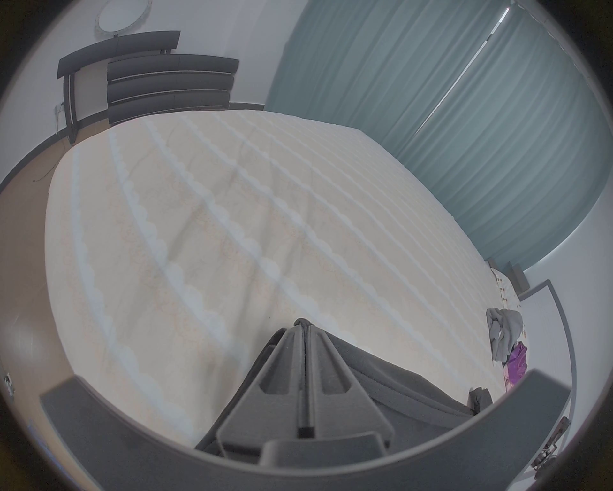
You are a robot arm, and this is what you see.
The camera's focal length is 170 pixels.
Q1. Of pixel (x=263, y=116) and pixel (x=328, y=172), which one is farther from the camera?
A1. Pixel (x=263, y=116).

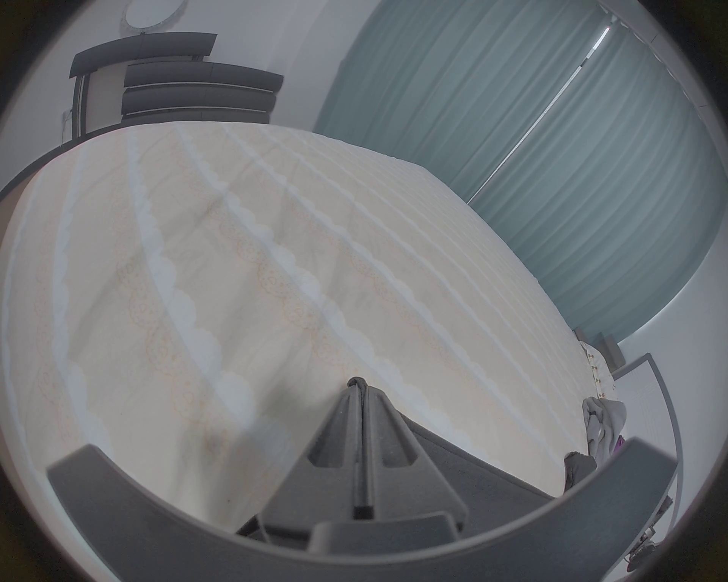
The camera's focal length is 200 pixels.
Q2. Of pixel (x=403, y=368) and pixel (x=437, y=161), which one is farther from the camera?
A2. Pixel (x=437, y=161).

